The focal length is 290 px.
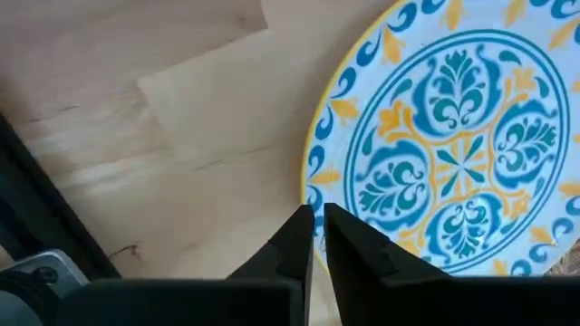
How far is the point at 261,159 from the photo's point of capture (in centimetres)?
15.8

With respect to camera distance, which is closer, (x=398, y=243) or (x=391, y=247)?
(x=391, y=247)

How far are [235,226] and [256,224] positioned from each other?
0.041ft

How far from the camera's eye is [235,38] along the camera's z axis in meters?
0.136

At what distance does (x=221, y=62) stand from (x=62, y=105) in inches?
2.92

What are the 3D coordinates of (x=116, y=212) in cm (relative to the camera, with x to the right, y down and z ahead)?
(-9.1, 2.4, 15.1)

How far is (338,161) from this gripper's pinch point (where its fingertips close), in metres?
0.053

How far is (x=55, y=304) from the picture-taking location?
127 mm

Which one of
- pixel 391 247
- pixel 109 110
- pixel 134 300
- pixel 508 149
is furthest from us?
pixel 508 149

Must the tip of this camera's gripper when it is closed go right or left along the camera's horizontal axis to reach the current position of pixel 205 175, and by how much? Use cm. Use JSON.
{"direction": "left", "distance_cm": 5.6}

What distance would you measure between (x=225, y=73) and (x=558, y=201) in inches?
9.05

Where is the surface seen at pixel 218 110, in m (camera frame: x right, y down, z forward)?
(-0.036, -0.028, 0.145)

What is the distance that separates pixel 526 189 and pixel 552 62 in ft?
0.256

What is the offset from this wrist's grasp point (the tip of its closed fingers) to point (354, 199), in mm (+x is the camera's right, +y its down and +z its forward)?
(25, 0, 56)

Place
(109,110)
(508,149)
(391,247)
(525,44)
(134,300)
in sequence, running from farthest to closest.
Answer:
(508,149) → (525,44) → (109,110) → (391,247) → (134,300)

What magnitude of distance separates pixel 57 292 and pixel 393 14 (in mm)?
200

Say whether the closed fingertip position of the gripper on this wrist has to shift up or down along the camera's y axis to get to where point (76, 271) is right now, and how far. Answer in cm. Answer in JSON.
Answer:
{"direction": "down", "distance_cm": 2.9}

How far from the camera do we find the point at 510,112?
6.70 inches

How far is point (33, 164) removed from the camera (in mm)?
132

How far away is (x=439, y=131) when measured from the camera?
0.165 metres

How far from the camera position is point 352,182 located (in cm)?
16.2

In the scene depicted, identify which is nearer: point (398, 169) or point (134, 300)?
point (134, 300)

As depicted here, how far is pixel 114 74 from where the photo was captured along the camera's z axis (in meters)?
0.131

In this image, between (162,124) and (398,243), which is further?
(398,243)

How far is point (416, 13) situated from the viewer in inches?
5.61

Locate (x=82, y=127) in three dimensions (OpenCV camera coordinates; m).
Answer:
(-0.098, -0.018, 0.135)

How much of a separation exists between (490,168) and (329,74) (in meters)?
0.118
